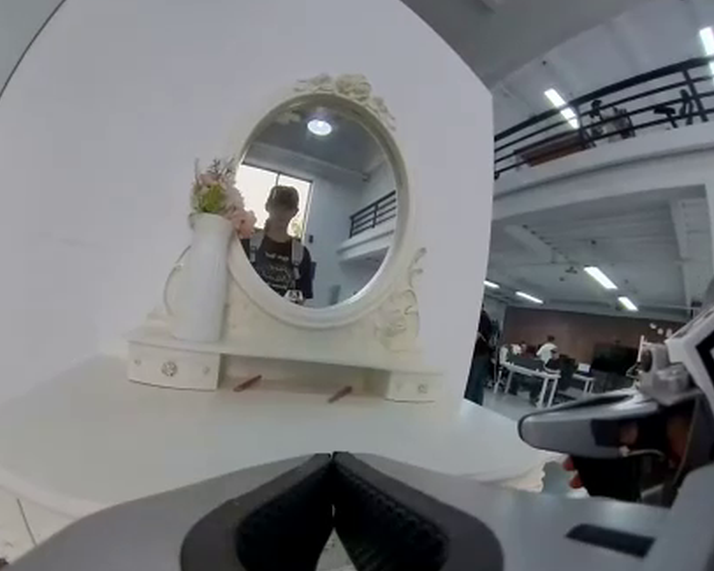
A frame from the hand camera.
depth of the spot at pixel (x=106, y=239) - 450 millimeters.
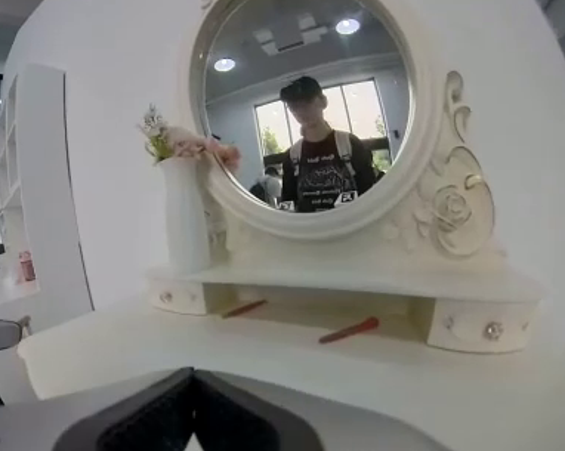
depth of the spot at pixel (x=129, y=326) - 342 millimeters.
